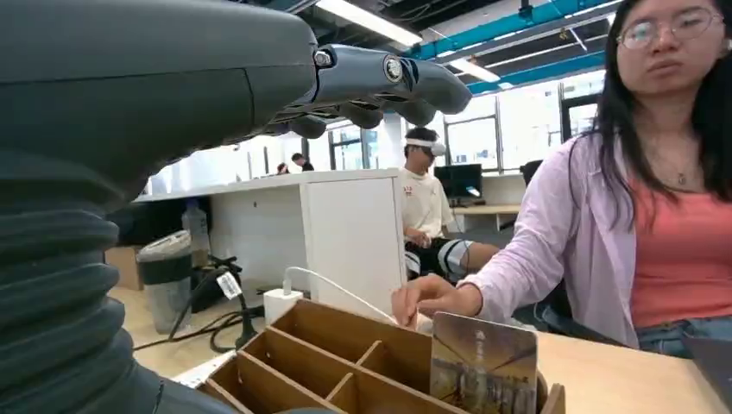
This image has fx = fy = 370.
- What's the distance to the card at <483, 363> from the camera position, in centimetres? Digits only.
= 17.6
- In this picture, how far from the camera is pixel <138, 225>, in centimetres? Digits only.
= 96.5
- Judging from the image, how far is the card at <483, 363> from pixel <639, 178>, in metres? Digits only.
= 0.573
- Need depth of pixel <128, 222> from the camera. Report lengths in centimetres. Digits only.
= 97.4
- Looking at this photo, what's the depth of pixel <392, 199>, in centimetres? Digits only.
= 63.3
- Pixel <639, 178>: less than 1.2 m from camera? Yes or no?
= Yes
